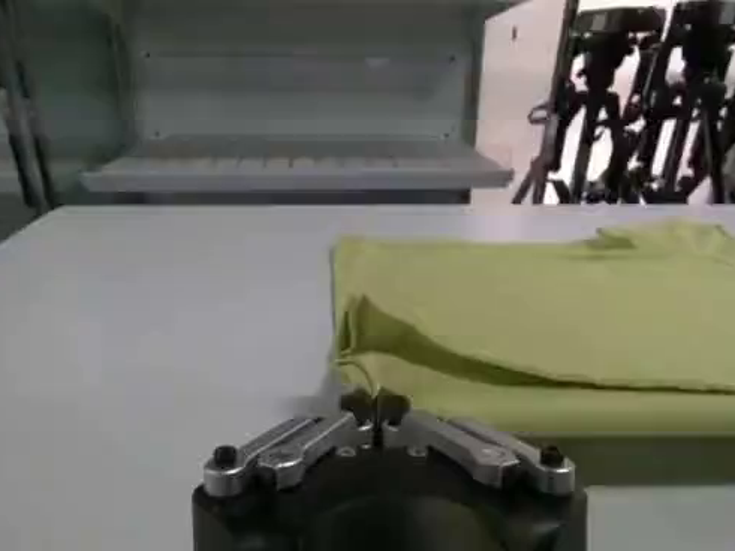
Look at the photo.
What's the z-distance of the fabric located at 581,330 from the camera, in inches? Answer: approximately 13.4 in
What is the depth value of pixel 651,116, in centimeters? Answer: approximately 119.5 cm
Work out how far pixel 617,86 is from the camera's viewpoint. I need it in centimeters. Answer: approximately 120.9 cm
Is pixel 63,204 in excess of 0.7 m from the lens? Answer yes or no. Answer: yes
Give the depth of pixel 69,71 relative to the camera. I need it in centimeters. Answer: approximately 95.1 cm
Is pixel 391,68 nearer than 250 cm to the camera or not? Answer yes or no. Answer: yes
